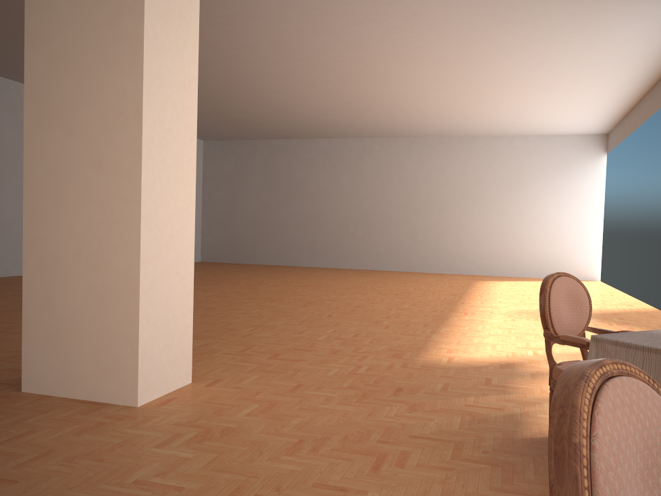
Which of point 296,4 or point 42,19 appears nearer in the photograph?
point 42,19

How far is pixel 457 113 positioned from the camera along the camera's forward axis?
14.2 metres

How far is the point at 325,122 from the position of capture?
1589cm

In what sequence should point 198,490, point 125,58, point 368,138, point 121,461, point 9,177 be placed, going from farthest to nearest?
point 368,138, point 9,177, point 125,58, point 121,461, point 198,490

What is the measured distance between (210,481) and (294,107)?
40.2ft

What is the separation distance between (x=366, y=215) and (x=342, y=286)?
6.10 m

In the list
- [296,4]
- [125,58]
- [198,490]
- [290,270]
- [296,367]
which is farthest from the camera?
[290,270]

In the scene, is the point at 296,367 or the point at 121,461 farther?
the point at 296,367

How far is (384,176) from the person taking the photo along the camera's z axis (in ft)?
59.3

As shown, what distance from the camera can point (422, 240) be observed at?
58.4 ft

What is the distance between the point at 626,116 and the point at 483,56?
5863 millimetres

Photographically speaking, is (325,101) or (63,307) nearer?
(63,307)

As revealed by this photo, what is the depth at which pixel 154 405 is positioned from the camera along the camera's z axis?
373cm

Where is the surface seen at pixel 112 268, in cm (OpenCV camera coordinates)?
(-136, 13, 373)

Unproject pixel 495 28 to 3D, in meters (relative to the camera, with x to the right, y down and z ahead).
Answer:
(2.29, -3.03, 8.36)

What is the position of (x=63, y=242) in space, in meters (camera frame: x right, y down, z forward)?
(-1.71, -0.03, 3.83)

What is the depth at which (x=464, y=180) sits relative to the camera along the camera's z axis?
17.4 m

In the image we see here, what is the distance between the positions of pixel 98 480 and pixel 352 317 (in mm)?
5429

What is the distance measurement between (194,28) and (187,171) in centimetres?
100

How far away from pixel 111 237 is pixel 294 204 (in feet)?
50.0

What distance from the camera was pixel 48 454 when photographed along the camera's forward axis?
9.48ft

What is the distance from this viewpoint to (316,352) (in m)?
5.55

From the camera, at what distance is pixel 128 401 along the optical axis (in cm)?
371
